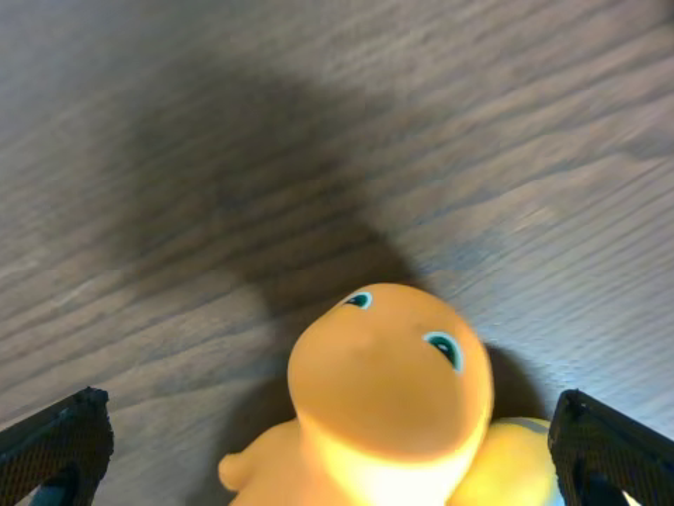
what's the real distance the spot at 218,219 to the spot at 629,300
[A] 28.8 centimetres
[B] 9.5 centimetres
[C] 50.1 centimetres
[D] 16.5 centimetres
D
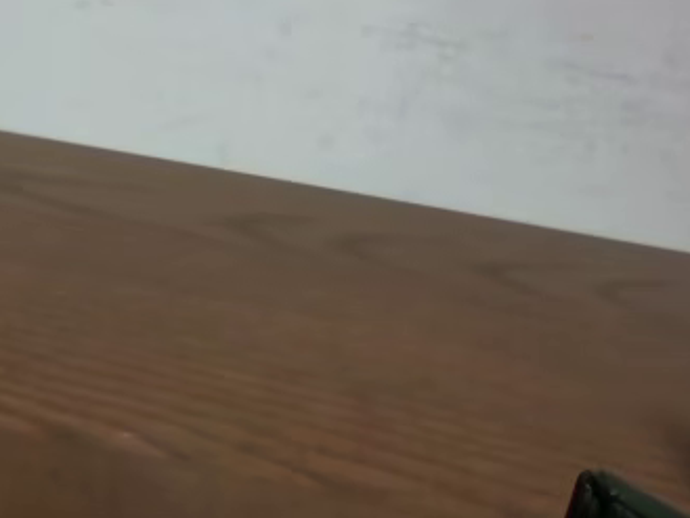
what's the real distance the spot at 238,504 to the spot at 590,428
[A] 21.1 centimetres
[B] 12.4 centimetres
A
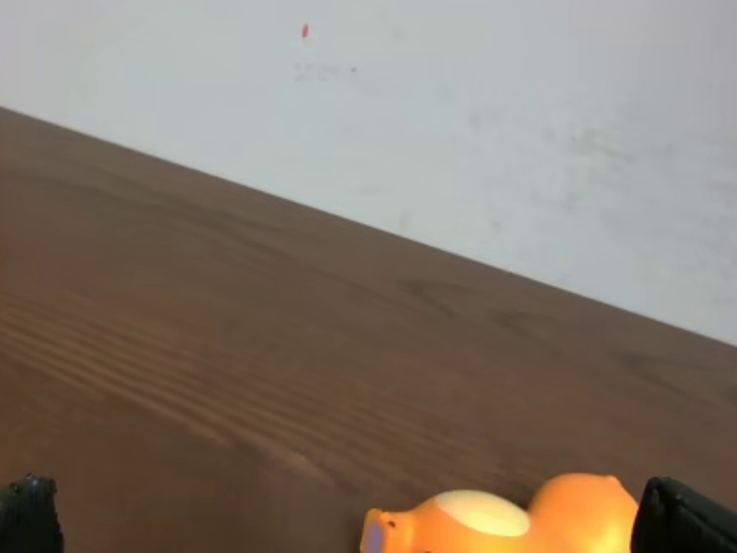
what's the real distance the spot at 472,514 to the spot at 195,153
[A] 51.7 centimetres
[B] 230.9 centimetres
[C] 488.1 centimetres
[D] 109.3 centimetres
A
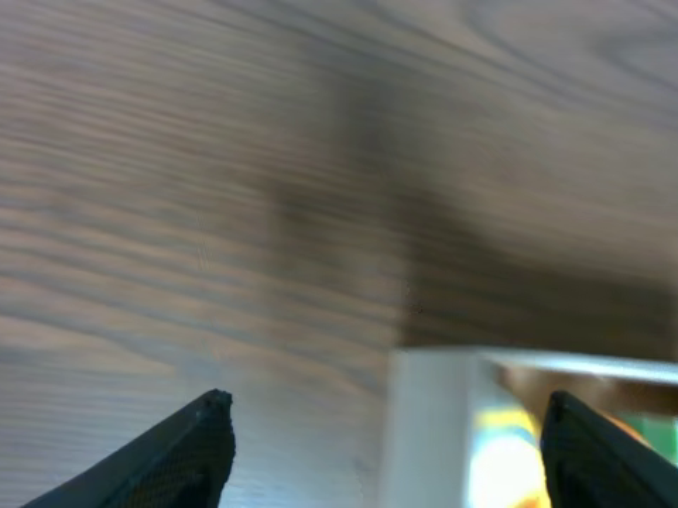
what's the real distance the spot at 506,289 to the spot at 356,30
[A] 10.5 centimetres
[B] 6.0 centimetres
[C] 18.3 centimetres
C
